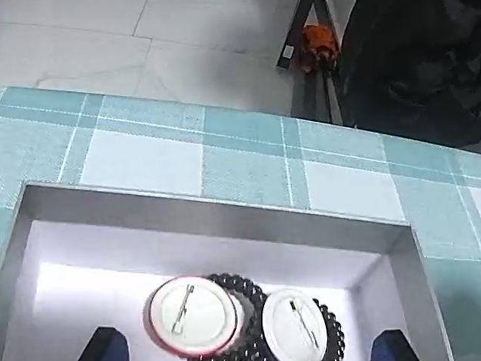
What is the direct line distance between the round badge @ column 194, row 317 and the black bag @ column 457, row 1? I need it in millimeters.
405 millimeters.

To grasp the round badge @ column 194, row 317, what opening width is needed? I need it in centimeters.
4.1 centimeters.

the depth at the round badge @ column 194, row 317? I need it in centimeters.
21.6 centimeters.

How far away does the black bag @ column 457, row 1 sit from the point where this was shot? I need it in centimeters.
40.3 centimeters.

